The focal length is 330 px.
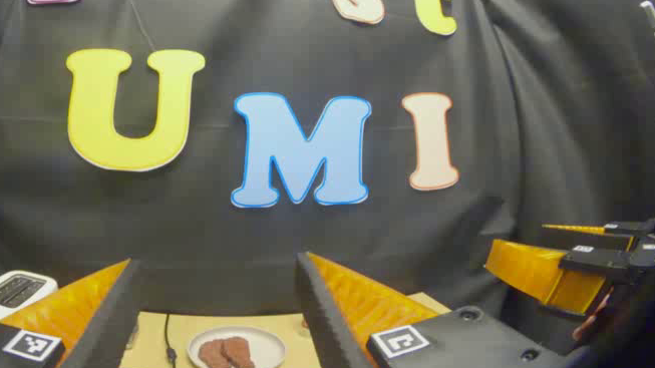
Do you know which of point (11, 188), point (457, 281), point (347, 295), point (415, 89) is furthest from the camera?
point (457, 281)

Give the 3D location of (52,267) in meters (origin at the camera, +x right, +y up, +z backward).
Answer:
(-0.696, -0.316, -0.616)

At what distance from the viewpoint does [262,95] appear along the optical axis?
29.73 inches

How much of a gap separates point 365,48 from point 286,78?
273mm

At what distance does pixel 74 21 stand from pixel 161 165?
1.718ft

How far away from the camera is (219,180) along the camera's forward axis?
0.749 m

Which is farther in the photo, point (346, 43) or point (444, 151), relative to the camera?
point (444, 151)

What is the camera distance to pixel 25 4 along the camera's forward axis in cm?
45.1

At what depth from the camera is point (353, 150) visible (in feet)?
2.835

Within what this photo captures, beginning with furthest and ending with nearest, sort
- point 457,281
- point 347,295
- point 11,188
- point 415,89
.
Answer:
point 457,281, point 415,89, point 11,188, point 347,295

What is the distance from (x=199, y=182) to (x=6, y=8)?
33.65 inches

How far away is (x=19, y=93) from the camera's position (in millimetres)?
502

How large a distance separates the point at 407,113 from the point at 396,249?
1.475 ft

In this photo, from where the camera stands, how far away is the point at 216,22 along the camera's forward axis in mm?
696

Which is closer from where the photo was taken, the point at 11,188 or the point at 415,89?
the point at 11,188

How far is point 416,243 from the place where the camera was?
0.983 m

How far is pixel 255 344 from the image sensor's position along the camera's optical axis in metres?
0.704

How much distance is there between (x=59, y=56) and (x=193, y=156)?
48.0 centimetres

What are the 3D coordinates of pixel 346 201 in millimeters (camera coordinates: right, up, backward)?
(54, -53, -881)

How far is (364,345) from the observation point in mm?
93

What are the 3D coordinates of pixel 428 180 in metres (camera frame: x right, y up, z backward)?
(0.319, -0.003, -0.970)

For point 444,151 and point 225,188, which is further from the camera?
point 444,151

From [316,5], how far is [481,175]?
84.6 centimetres
